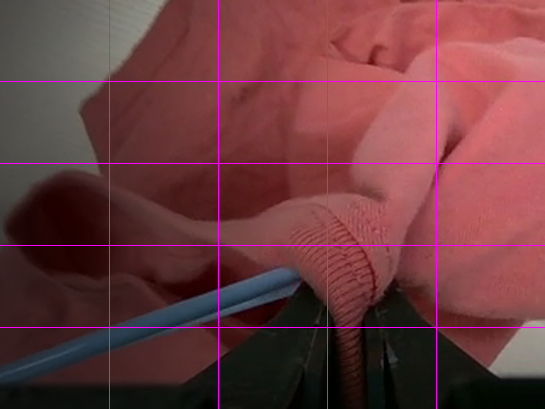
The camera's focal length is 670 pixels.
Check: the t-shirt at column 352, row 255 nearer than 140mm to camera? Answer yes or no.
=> Yes.
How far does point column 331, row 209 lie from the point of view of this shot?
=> 119mm or so.
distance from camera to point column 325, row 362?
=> About 97mm from the camera.
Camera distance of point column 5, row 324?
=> 262mm or so.
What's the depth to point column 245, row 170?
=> I'd say 362mm.
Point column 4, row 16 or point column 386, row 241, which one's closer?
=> The nearer one is point column 386, row 241.
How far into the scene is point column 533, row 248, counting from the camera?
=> I'd estimate 172mm.
